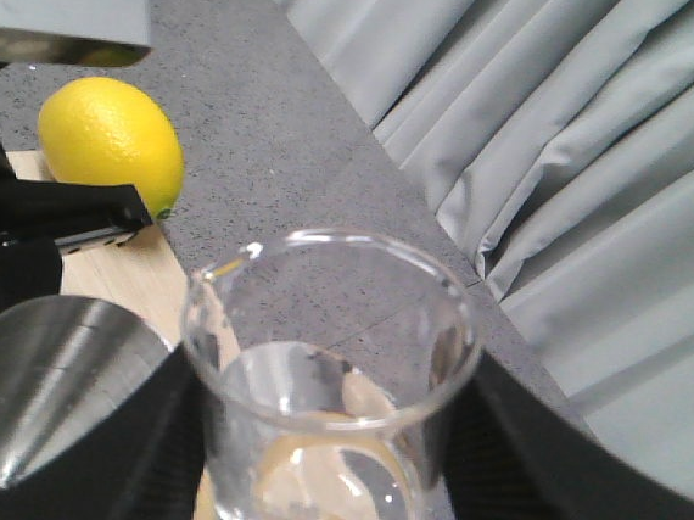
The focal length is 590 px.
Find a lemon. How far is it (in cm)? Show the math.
Pixel: (105, 135)
Endpoints: (41, 112), (183, 166)
Size in pixels = sqrt((183 - 41)^2 + (166 - 112)^2) = 152 px
Real size ≈ 7.6 cm
Distance from the camera = focal length * real size / size in pixels = 590 * 7.6 / 152 = 29.5 cm
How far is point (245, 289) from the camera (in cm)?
11.2
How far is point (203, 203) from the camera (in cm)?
42.3
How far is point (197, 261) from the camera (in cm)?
38.4
